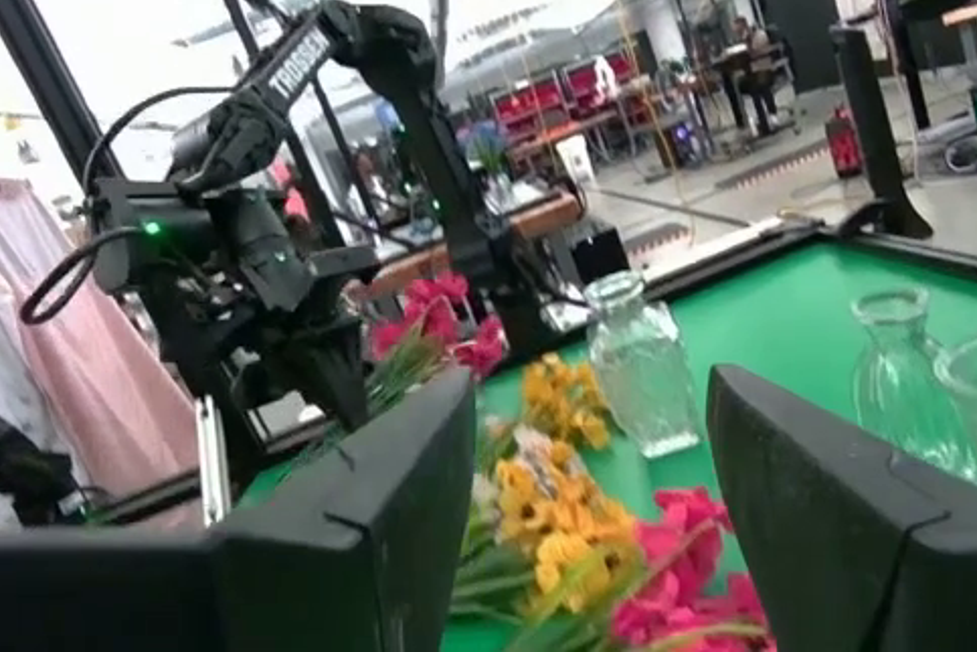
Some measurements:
What width must the gripper clear to close on the vase near [636, 337]? [mm] Leave out the unit.
64
I'm curious how long the vase near [636, 337] is. [mm] Leave out the unit.
138
